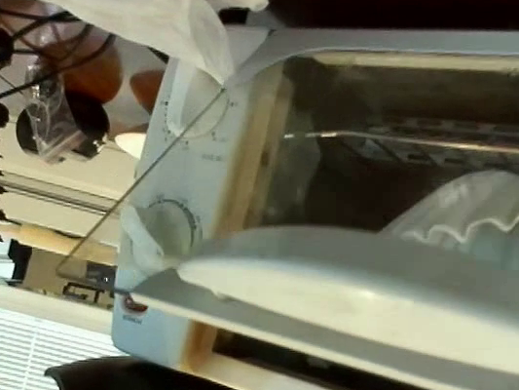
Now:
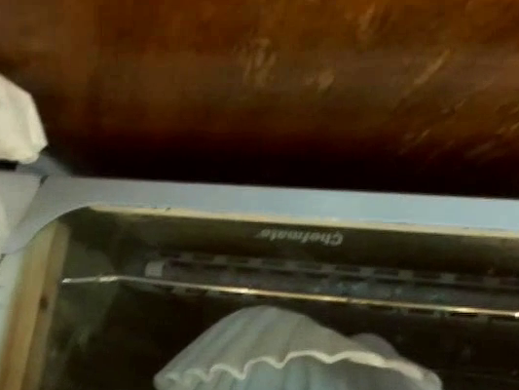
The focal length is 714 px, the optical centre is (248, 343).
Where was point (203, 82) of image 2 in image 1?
out of view
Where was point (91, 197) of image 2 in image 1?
[317, 45]
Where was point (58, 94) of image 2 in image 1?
out of view
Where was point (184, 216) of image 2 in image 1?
[412, 66]
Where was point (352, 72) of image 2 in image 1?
out of view
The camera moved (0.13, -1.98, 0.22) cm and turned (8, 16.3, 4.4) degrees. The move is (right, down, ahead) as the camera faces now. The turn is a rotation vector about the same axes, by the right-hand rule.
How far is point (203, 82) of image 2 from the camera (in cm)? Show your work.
In image 1: out of view, so can't triangulate
Estimated depth ≈ 28.6 cm
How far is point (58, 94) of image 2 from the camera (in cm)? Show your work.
In image 1: out of view, so can't triangulate
Estimated depth ≈ 31.7 cm
